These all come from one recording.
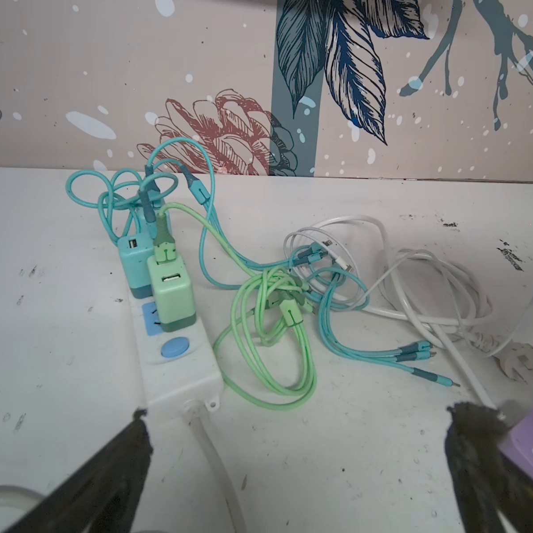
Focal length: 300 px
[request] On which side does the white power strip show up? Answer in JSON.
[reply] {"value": "left"}
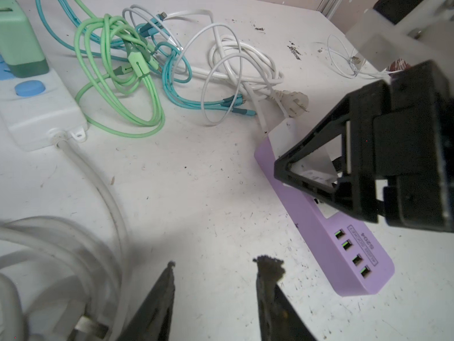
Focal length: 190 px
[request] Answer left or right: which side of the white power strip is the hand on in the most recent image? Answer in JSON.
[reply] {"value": "right"}
